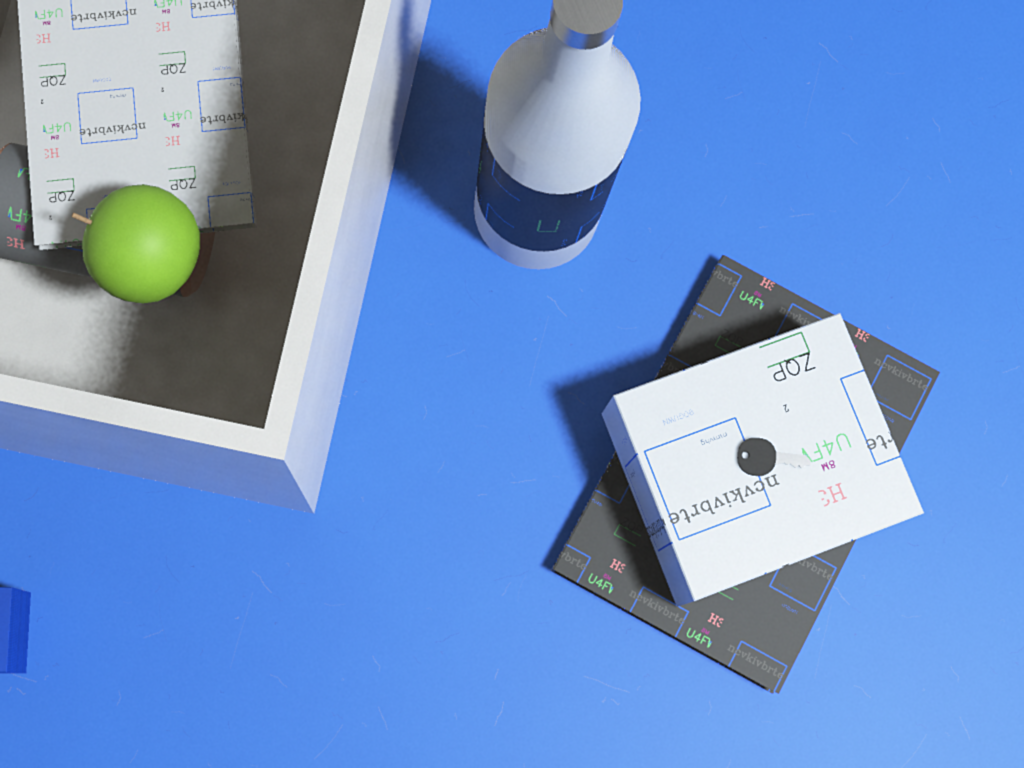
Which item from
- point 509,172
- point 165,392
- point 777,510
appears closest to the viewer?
point 509,172

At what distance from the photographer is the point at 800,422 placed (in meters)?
0.894

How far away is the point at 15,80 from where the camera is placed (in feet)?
3.218

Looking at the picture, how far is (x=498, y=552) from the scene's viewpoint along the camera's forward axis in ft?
3.108

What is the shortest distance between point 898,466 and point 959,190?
8.26 inches

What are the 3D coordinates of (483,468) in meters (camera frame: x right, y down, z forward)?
(-0.017, 0.050, 0.956)

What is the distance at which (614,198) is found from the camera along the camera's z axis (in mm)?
992

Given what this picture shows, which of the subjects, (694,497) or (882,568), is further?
(882,568)

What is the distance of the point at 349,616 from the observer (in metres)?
0.935

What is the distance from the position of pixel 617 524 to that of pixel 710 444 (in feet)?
0.274

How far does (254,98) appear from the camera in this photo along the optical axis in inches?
38.87

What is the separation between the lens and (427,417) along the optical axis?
96.0cm

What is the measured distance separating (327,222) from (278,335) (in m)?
0.221

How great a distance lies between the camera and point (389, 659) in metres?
0.932

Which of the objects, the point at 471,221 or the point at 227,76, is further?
the point at 471,221

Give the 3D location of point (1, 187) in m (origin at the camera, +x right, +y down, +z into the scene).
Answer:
(-0.282, -0.109, 0.900)

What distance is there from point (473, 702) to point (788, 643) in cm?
18.3
